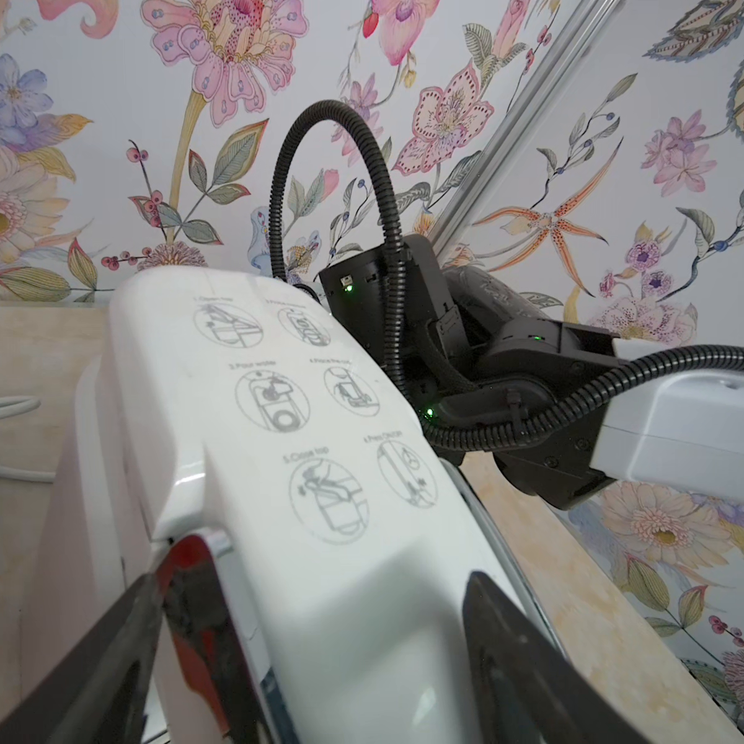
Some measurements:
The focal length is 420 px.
Where is the white coffee machine at column 279, row 450 relative to my fingertips, in my own frame in m? Positive means right and up and forward. -0.009, +0.020, +0.025
